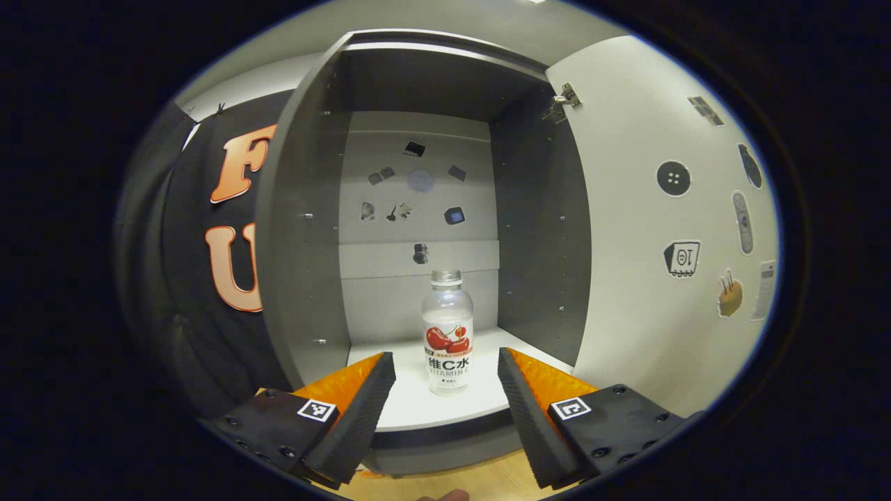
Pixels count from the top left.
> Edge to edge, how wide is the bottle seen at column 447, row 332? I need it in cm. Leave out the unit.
5.8
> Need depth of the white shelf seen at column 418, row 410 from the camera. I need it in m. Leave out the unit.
0.220
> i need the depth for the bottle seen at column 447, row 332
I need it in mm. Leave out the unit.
239
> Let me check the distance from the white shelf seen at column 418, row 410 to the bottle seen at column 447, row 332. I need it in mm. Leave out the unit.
137
